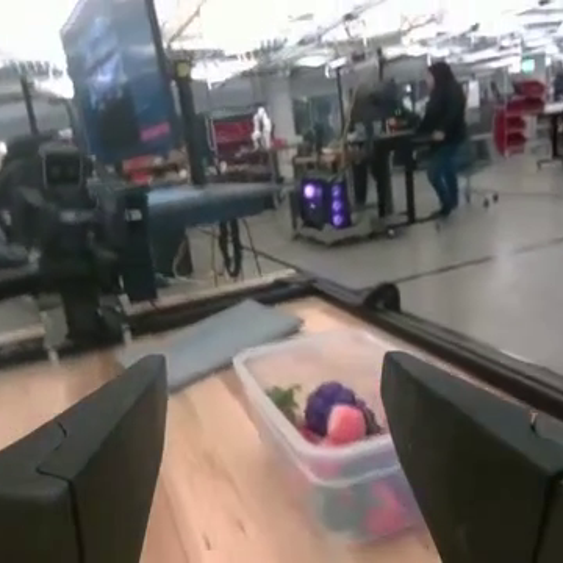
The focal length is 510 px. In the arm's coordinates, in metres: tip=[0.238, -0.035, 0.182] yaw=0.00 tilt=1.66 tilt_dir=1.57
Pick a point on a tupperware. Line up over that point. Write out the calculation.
Tupperware: pixel (319, 479)
Going straight down, the gripper lands: below the picture
Offset right in the picture ≈ 0.033 m
Offset up in the picture ≈ 0.164 m
Picture right, in the arm's axes = (cos(yaw), sin(yaw)) = (cos(0.00), sin(0.00)) = (1.000, 0.000)
Picture up, in the arm's axes = (-sin(yaw), cos(yaw)) = (0.000, 1.000)
Move = offset right * picture right + offset up * picture up = 0.033 * (1.000, 0.000) + 0.164 * (0.000, 1.000) = (0.033, 0.164) m
Goal = tip + move = (0.238, -0.035) + (0.033, 0.164) = (0.271, 0.129) m
Distance to move = sqrt(0.033^2 + 0.164^2) = 0.167 m
Already lined up (within 0.02 m)? 0.167 >= 0.02, so no
